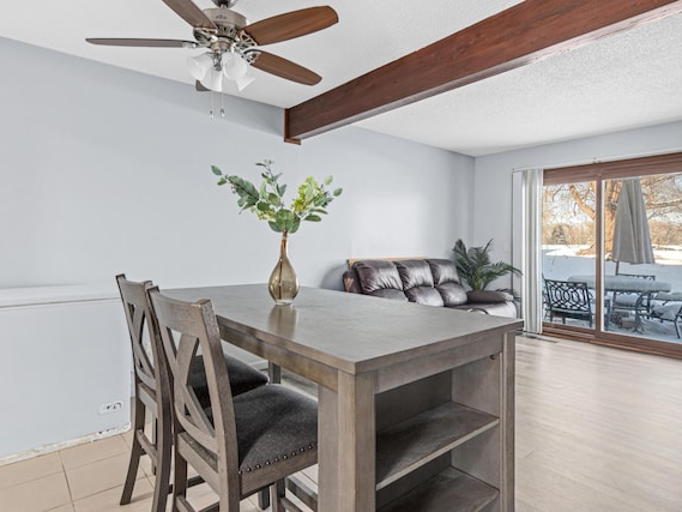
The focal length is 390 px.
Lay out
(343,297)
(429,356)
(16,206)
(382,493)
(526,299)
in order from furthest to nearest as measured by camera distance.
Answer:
(526,299)
(16,206)
(343,297)
(382,493)
(429,356)

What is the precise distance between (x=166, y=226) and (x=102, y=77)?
1160mm

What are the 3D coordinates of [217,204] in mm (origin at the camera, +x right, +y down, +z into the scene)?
(-1084, -453, 3441)

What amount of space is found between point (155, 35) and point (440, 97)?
7.54 ft

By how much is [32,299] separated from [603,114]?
194 inches

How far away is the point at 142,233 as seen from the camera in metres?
3.05

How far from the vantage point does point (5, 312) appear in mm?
2083

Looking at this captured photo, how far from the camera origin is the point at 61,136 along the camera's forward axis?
2.71m

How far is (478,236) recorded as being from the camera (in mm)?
5918

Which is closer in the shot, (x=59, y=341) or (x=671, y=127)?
(x=59, y=341)

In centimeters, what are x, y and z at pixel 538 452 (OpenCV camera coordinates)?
(111, 111, 225)

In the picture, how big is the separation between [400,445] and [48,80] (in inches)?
125

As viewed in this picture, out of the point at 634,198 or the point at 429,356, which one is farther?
the point at 634,198

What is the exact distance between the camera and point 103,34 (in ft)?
7.91

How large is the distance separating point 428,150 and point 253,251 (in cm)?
292

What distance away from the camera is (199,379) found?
1.59 meters

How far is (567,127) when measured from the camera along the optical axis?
438 cm

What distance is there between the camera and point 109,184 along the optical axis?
290 centimetres

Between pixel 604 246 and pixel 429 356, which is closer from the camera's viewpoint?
pixel 429 356

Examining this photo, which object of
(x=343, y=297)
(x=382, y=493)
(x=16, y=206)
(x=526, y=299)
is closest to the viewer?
(x=382, y=493)

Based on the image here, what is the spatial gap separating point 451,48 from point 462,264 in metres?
3.64

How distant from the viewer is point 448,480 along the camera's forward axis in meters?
1.39

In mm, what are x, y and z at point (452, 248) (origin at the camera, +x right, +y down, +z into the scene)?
(1607, -106, 5741)
